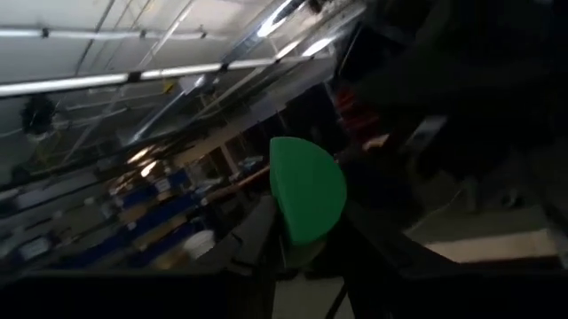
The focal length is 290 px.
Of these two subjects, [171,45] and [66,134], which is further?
[66,134]

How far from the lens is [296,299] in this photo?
95.45 inches

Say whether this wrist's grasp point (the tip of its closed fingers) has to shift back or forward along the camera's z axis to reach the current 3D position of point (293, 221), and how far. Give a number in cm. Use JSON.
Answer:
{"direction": "back", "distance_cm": 2.9}

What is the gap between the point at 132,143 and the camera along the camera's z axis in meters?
4.62

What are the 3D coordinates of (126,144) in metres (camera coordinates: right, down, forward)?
(-2.571, -0.281, 4.601)

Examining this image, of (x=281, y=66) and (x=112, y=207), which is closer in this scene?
(x=112, y=207)

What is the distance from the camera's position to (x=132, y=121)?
15.396 feet

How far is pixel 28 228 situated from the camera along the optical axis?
12.183ft

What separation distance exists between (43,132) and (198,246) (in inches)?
91.51

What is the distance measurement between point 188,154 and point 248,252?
5.02 metres

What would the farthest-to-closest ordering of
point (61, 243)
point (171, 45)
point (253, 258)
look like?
point (61, 243), point (171, 45), point (253, 258)

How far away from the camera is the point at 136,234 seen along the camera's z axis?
4.02 metres

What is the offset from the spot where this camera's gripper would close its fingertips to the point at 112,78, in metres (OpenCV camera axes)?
(-1.492, -0.735, 2.318)

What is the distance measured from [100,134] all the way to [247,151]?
91.27 inches

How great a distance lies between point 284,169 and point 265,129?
485.8 cm

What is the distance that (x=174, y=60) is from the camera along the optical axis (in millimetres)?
3790

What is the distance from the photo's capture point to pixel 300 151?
91mm

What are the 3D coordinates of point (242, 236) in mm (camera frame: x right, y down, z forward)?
(-11, 19, 73)

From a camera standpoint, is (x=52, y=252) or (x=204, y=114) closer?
(x=52, y=252)

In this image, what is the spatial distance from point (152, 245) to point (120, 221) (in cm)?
65.7

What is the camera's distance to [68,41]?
2.68 metres

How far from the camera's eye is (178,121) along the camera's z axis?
4850 millimetres

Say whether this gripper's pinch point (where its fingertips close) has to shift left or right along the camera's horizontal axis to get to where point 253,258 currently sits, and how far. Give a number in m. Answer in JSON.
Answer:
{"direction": "left", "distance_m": 0.017}

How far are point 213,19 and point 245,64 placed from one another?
73.7 centimetres

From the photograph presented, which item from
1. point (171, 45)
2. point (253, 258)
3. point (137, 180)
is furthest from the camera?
point (137, 180)

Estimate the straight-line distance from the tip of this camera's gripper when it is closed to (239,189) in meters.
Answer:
3.60

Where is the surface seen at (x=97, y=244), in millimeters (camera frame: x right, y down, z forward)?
(-2616, 1135, 3940)
